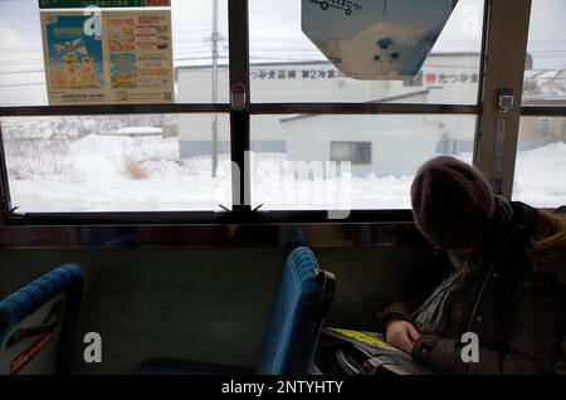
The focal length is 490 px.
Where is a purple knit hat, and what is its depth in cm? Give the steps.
Pixel: (452, 203)
Edges: (430, 160), (473, 244)
Span in pixels = √((473 − 430)² + (244 − 160)²) = 94 px
True span ≈ 24.3 cm
Distance from the camera = focal length × true span / span in pixels = 490 × 24.3 / 94 = 126.7 cm
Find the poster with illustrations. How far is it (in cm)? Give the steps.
Pixel: (108, 57)
Edges: (44, 55), (171, 59)
Span in pixels = √((171 − 44)² + (59 − 55)²) = 127 px
True span ≈ 44.6 cm
Distance from the camera = focal length × true span / span in pixels = 490 × 44.6 / 127 = 172.1 cm
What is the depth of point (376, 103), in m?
1.774
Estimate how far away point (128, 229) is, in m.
1.779
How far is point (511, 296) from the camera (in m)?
1.278
